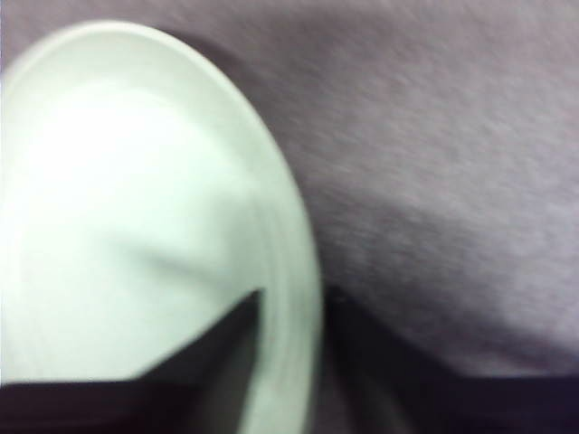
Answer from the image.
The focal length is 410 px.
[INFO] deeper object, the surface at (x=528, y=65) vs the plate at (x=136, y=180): plate at (x=136, y=180)
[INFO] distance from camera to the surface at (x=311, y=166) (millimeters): 131
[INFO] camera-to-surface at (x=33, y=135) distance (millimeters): 179
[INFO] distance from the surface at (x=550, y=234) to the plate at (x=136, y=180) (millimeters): 137
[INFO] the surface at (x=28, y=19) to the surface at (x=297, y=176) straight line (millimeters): 177
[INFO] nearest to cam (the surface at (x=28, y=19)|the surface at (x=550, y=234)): surface at (x=550, y=234)
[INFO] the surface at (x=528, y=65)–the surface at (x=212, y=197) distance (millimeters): 100
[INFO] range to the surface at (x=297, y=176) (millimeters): 132
